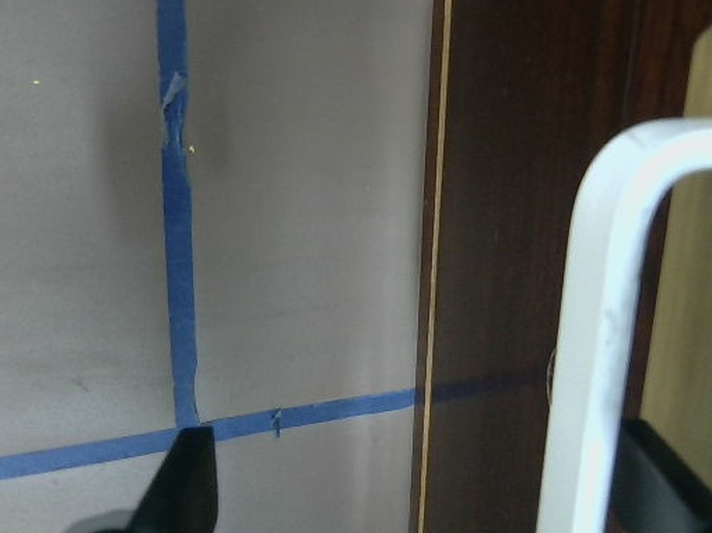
the white handle at [625, 182] lateral position vs fingertips (millimetres): 35 to the right
EE-frame vertical error the white handle at [625, 182] (millimetres): 66 up
